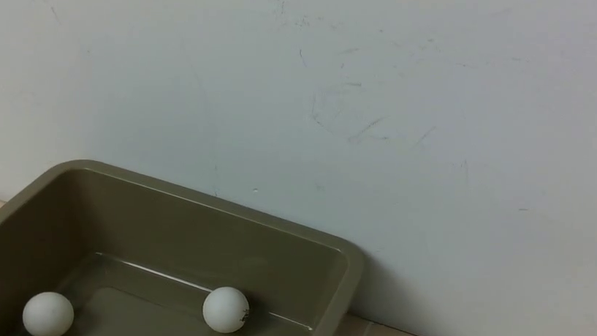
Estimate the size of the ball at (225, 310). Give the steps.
Actual span ≈ 4.0 cm
Edge pixels: (202, 310), (249, 310)
Span in the image = 249 − 202 = 47 px
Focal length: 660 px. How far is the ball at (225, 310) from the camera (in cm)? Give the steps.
Depth = focal length × actual span ÷ span in the image = 660 × 4.0 ÷ 47 = 56.2 cm
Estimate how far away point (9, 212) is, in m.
0.559
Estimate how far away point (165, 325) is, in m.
0.591
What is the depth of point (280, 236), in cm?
55.9
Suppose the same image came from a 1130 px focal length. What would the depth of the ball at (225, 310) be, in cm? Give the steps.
Depth = focal length × actual span ÷ span in the image = 1130 × 4.0 ÷ 47 = 96.2 cm
